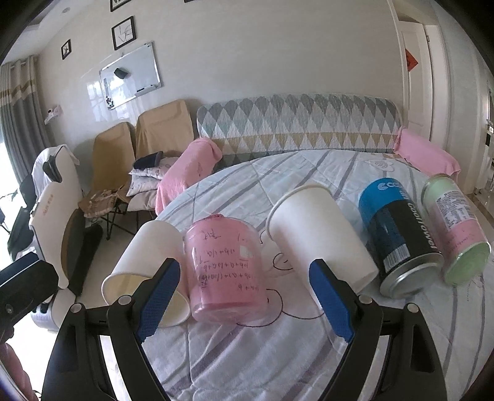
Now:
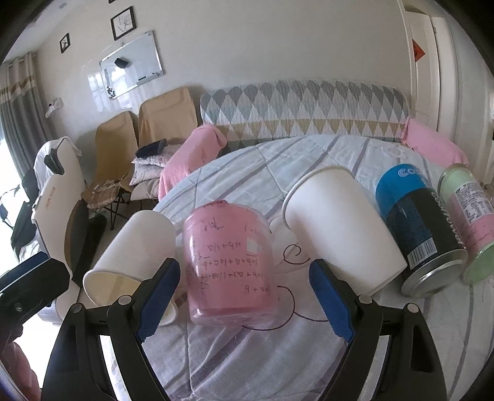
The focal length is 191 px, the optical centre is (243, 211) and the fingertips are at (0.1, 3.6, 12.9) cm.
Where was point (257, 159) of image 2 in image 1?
[251, 175]
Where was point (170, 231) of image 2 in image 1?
[178, 239]
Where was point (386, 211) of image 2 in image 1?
[366, 220]
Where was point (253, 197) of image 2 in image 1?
[246, 211]
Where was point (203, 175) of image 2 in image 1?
[200, 190]
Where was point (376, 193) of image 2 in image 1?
[359, 205]
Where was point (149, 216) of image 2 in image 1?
[160, 225]
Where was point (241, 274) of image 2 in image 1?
[235, 275]
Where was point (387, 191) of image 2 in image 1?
[369, 203]
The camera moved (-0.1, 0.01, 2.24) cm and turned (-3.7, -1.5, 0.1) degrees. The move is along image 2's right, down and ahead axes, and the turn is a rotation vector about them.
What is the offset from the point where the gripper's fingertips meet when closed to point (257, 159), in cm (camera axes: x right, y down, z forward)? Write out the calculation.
In image 1: (251, 175)
Lens distortion: small
Without the rotation = (251, 175) rotated by (3.7, 1.5, -0.1) degrees = (256, 162)
Disparity in y = 162 - 159 = 3 px, too small to triangulate
Depth ≈ 29.5 cm
Right of the camera ≈ 2.2 cm
Down from the camera ≈ -8.2 cm
Offset = (right, down, depth) - fingertips = (2.2, -8.2, 29.5) - (0.1, 3.6, 12.9) = (2.1, -11.8, 16.6) cm
Between the fingers? no
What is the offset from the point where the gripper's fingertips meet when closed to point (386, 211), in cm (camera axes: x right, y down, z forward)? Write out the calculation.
In image 1: (366, 220)
Lens distortion: too large to triangulate
Depth ≈ 13.5 cm
Right of the camera ≈ 12.7 cm
Down from the camera ≈ 0.0 cm
Offset = (right, down, depth) - fingertips = (12.7, 0.0, 13.5) - (0.1, 3.6, 12.9) = (12.6, -3.6, 0.6) cm
Between the fingers? no
